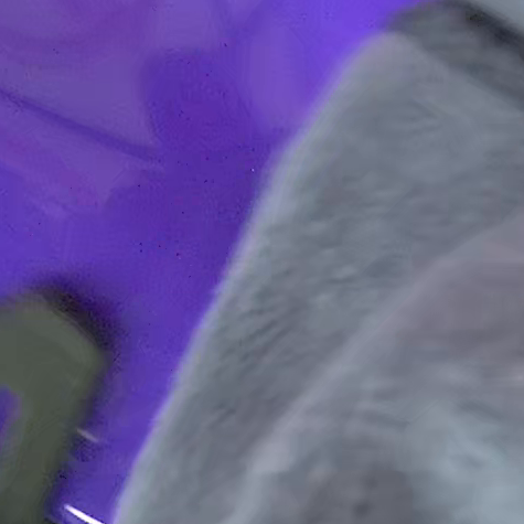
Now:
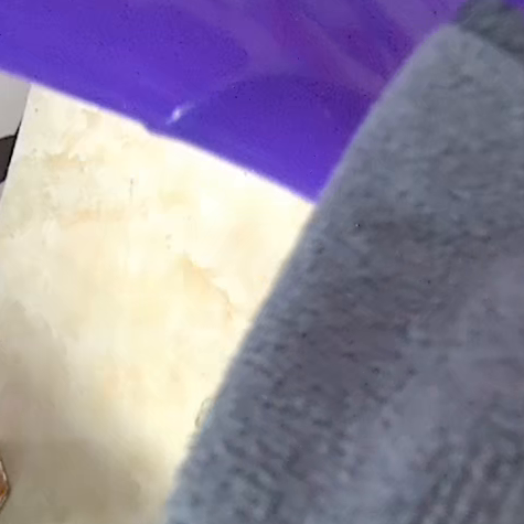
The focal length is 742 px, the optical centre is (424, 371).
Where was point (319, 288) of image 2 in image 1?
moved
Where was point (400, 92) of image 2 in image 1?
moved
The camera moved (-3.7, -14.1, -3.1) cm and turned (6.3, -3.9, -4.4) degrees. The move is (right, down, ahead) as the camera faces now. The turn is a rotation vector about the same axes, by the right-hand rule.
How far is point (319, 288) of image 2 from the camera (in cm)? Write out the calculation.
In image 1: it moved, so can't triangulate
Depth by eye ≈ 6.9 cm
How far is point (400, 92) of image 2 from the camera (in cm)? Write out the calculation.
In image 1: it moved, so can't triangulate
Depth by eye ≈ 7.6 cm
